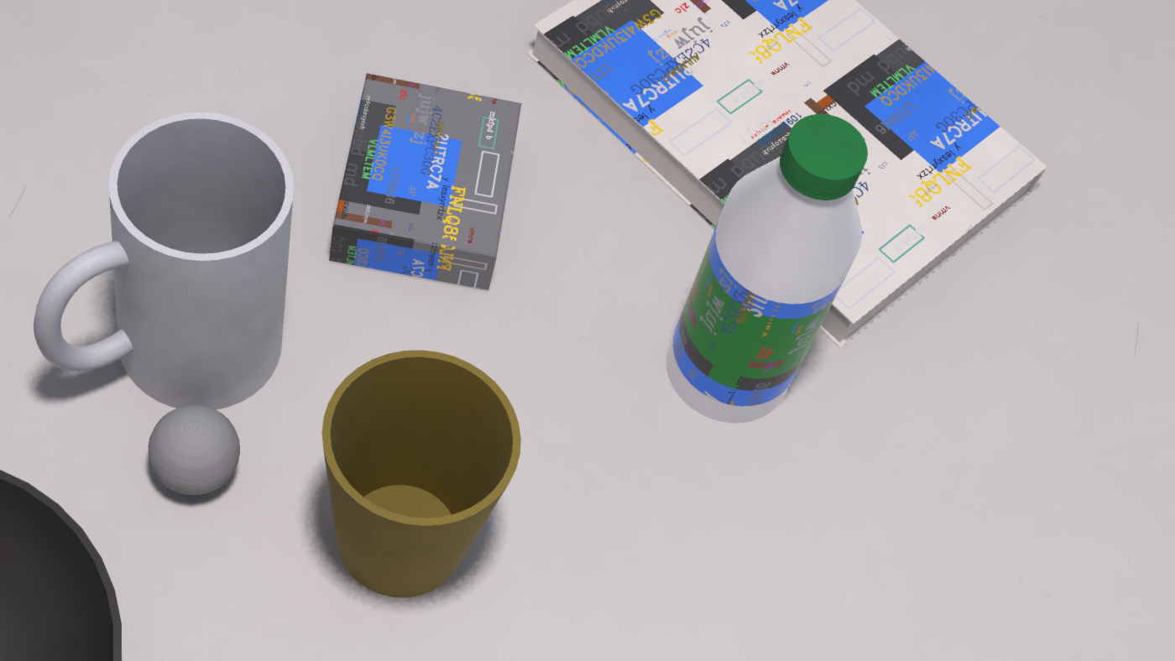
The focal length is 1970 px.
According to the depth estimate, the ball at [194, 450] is 75.6 cm from the camera.
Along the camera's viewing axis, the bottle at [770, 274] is 74.9 cm out.
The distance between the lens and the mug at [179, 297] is 73.0 cm.
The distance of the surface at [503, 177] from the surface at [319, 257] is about 8.7 cm.
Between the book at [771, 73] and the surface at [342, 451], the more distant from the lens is the book at [771, 73].
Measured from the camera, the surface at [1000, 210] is 92.5 cm away.
